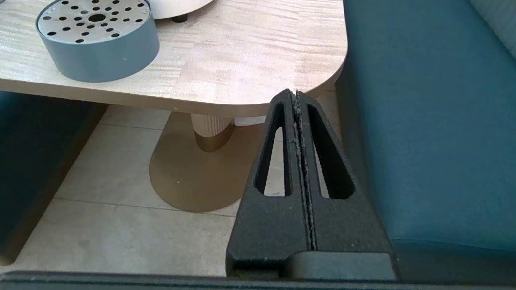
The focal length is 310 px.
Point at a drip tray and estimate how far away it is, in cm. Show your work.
Position in the image: (97, 33)
Edge pixels: (47, 48), (154, 21)
Size in pixels = √((154 − 47)² + (48 − 21)²) = 110 px
Actual size ≈ 11.0 cm
Depth = focal length × actual size ÷ size in pixels = 310 × 11.0 ÷ 110 = 31.0 cm
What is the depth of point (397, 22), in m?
1.089
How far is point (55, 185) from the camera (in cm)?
100.8
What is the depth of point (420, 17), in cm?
111.8
